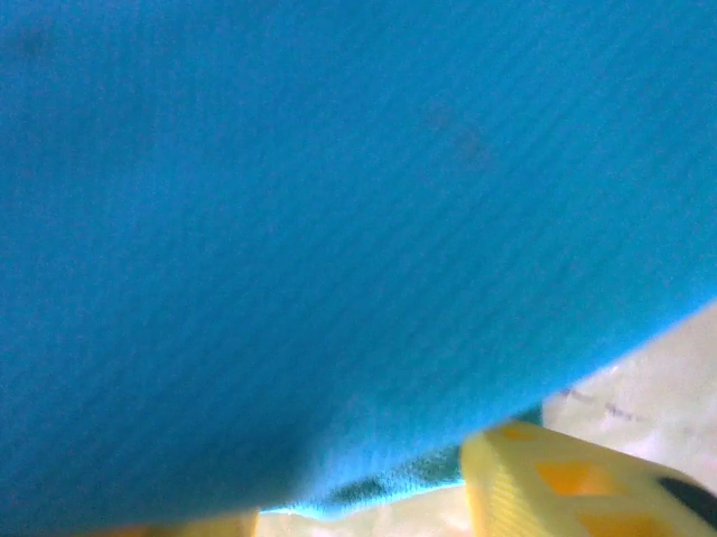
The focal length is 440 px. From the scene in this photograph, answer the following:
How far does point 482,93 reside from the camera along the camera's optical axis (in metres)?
0.065

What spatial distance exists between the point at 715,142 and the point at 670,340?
48 millimetres

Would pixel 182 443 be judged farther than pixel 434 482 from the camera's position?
No

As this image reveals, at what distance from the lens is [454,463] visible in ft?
0.305

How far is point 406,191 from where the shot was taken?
0.218ft

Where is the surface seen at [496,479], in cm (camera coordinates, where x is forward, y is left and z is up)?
(7.6, -2.4, -3.7)

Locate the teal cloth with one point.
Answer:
[336,224]

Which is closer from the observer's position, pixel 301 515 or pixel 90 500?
pixel 90 500

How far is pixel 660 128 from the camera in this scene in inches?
2.49

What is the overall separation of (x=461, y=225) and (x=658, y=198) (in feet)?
0.096

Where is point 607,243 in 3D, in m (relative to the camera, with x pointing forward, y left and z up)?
(0.066, -0.037, 0.004)

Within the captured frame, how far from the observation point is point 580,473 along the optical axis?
0.071 metres

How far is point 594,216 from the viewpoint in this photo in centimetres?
6.5

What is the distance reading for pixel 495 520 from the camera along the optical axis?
0.076 meters

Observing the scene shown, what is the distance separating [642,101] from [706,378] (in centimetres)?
6.7

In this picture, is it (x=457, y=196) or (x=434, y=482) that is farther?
(x=434, y=482)

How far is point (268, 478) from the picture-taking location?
61 millimetres

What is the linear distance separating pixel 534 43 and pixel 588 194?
0.95 inches
